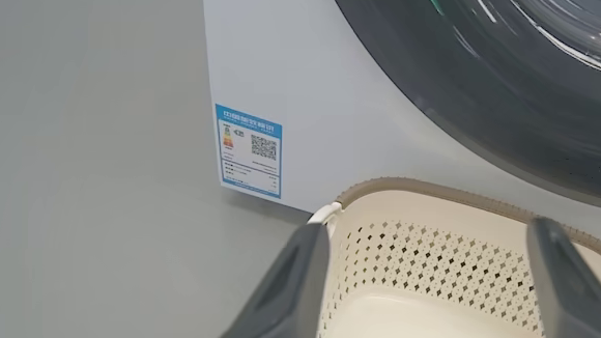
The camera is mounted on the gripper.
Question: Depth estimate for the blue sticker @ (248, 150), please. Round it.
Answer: About 48 cm.

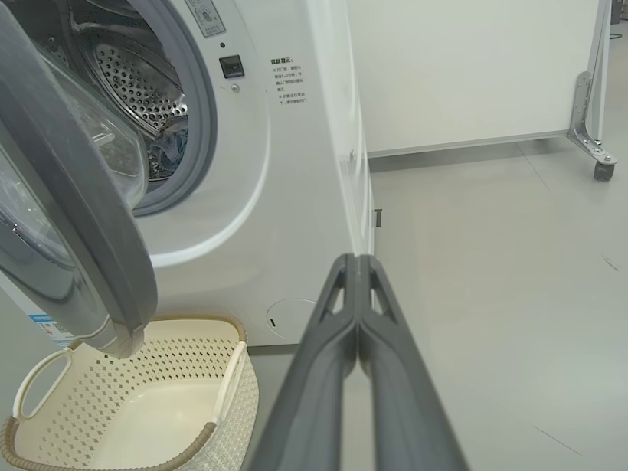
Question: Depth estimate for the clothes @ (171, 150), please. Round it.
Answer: About 63 cm.

